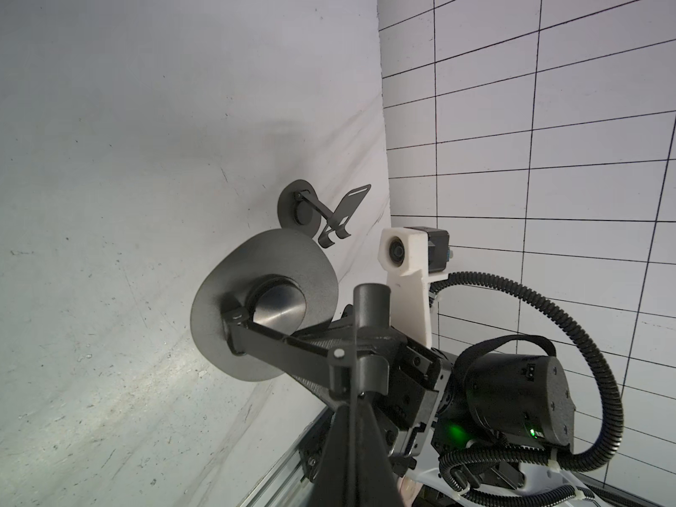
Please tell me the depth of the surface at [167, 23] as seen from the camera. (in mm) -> 258 mm
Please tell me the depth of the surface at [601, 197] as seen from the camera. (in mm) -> 444 mm
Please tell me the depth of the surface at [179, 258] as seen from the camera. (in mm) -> 279 mm
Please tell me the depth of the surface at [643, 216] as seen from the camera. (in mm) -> 422 mm
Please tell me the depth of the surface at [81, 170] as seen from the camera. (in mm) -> 219 mm
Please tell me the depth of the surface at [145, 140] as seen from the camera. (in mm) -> 251 mm
